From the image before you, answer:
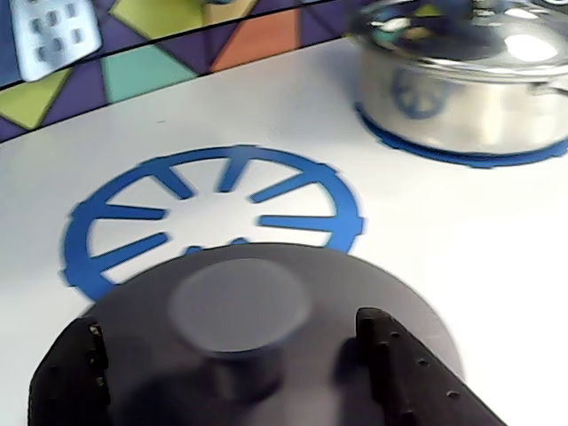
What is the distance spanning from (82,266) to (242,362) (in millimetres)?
86

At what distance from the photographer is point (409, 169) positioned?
0.701ft

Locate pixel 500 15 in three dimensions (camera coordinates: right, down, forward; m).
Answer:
(0.079, -0.079, 0.228)

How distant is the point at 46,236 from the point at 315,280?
9.6 cm

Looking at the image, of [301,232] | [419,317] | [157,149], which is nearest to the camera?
[419,317]

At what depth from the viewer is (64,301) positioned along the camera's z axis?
0.159m

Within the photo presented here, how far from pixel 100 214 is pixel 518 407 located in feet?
0.473

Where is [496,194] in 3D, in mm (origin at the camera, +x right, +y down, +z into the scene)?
(66, -5, 197)

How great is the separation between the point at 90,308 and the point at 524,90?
6.14 inches

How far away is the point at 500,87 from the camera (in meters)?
0.196

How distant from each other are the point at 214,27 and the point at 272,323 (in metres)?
0.219

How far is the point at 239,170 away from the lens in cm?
21.7

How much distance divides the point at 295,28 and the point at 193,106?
87 mm

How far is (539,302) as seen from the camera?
0.151 meters

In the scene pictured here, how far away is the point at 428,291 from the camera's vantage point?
0.156 m

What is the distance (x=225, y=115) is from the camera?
0.261 m

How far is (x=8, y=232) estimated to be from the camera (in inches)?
7.53

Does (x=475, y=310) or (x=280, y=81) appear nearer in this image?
(x=475, y=310)

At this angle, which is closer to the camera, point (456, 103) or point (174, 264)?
point (174, 264)

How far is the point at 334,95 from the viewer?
0.908 feet

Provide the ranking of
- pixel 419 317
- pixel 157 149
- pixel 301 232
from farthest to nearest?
1. pixel 157 149
2. pixel 301 232
3. pixel 419 317

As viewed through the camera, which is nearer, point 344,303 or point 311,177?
point 344,303

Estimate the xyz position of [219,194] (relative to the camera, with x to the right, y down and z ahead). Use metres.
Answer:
(-0.030, -0.005, 0.204)
